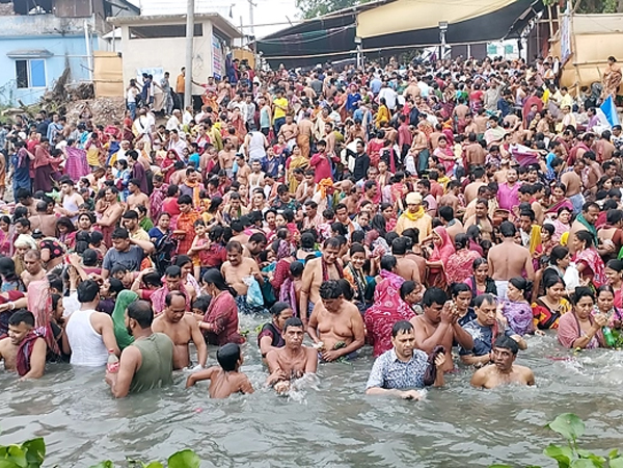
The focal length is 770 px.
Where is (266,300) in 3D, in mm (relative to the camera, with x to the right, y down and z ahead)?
(-500, 731, 8565)

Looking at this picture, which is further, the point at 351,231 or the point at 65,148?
the point at 65,148

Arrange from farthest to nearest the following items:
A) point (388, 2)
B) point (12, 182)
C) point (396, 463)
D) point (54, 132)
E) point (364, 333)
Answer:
1. point (388, 2)
2. point (54, 132)
3. point (12, 182)
4. point (364, 333)
5. point (396, 463)

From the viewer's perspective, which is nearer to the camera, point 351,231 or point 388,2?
point 351,231

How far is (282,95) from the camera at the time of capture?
61.2 ft

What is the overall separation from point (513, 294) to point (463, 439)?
7.64 ft

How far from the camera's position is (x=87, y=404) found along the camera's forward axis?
6338 mm

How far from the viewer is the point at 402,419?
5.78 metres

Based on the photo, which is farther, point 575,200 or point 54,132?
point 54,132

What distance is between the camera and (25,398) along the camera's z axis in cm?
655

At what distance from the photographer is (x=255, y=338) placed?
27.1 ft

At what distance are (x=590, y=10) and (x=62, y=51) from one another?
62.5ft

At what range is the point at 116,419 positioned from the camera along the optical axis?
235 inches

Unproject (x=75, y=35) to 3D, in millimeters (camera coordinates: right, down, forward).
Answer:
(-8965, -7510, 29459)

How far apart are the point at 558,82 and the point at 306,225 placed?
32.7 ft

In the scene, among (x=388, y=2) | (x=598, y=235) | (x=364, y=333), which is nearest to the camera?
(x=364, y=333)

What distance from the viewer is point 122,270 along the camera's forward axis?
7.82 m

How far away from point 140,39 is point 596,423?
19.4 metres

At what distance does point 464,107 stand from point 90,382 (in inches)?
446

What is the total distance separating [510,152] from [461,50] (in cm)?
1892

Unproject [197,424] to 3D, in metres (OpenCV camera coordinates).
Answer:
(-0.85, 1.43, 5.82)

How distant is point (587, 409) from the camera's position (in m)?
5.92

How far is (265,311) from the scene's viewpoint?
872 cm
